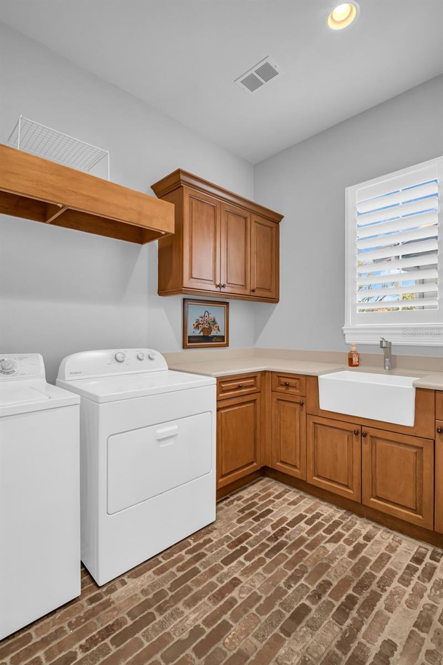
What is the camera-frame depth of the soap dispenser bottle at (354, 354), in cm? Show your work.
Opposite edges: (353, 344), (353, 367)
Real size across the view: about 18.4 cm
Apparent size = 367 - 344 = 23 px
Focal length: about 330 px
Depth = focal length * real size / apparent size = 330 * 18.4 / 23 = 264.0 cm
